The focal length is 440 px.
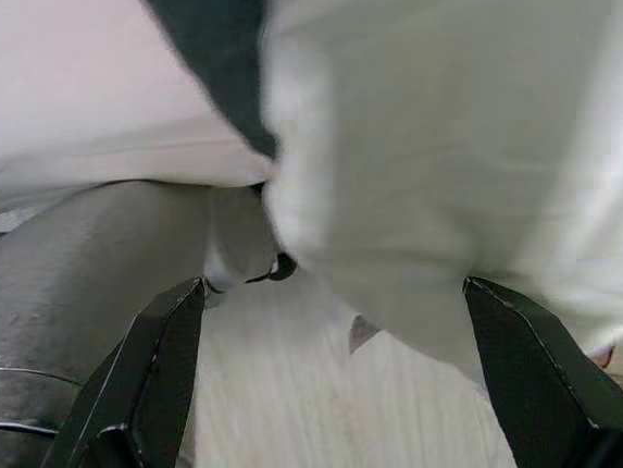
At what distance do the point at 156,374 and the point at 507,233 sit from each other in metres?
0.081

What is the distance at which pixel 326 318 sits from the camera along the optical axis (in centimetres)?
69.6

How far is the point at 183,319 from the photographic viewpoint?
0.303 feet

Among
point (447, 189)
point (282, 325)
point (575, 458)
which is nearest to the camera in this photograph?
point (575, 458)

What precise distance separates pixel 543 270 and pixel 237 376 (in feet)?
2.237

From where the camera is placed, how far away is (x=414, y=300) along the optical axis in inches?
4.95

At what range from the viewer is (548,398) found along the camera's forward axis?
0.077 metres

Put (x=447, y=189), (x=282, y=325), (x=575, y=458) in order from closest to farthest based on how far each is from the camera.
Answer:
(x=575, y=458) < (x=447, y=189) < (x=282, y=325)

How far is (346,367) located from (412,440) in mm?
180

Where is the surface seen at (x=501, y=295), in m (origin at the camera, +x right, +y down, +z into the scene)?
(0.042, 0.013, 0.098)

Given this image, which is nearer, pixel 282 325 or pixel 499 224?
pixel 499 224

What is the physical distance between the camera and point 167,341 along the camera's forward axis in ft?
0.269

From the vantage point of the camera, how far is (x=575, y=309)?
10.8 centimetres

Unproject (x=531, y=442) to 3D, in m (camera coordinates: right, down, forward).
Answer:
(0.041, 0.039, 0.082)

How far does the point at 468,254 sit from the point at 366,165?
0.034 m

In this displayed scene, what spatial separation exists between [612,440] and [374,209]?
6.2 centimetres

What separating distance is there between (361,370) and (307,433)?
6.10 inches

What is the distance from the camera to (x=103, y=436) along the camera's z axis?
0.064m

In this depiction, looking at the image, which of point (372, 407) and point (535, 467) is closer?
point (535, 467)

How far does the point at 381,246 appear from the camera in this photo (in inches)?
4.50

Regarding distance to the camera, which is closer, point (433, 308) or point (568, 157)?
point (568, 157)

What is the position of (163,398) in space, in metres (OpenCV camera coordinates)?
(-0.027, 0.030, 0.078)

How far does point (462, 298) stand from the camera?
0.387ft
